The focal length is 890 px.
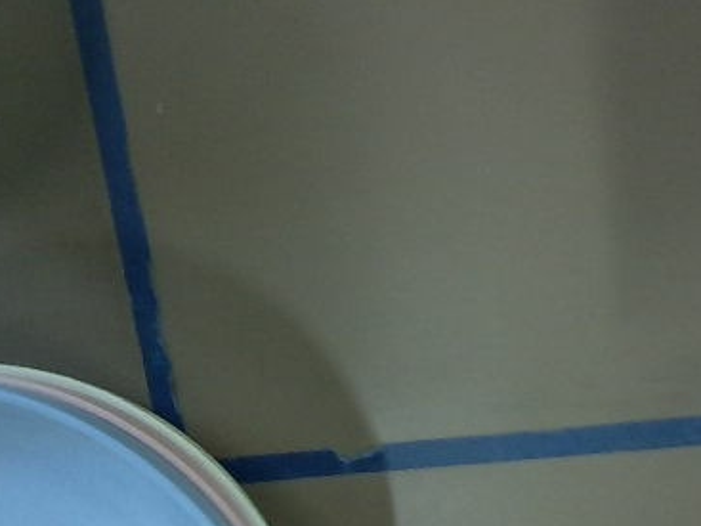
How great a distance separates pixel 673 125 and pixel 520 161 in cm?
4.5

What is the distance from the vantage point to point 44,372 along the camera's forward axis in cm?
29.3

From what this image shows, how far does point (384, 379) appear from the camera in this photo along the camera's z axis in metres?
0.28

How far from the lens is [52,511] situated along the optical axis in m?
0.29

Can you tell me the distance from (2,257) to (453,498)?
0.17 m

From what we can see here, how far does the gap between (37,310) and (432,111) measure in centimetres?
14.5

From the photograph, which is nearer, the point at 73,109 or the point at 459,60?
the point at 459,60

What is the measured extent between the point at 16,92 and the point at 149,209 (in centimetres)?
5.3

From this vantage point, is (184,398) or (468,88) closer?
(468,88)

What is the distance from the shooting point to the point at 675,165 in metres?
0.26

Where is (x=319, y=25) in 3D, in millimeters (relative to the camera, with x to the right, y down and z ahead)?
(-9, -69, 266)

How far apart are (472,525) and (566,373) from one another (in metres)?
0.06

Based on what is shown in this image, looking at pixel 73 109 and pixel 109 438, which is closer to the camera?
pixel 109 438

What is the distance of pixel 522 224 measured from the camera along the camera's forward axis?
26.6 cm

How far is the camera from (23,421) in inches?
10.88

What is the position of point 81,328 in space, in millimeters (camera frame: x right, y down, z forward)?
(-88, 22, 298)

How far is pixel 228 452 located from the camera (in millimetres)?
297

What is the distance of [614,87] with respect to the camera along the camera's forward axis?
254 millimetres

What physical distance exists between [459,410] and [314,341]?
5.1cm

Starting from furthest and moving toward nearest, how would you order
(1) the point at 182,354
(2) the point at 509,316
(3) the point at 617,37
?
1. (1) the point at 182,354
2. (2) the point at 509,316
3. (3) the point at 617,37

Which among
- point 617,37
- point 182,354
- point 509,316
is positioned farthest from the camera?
point 182,354

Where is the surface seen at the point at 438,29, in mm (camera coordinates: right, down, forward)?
(26, -67, 260)

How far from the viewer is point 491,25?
257 millimetres
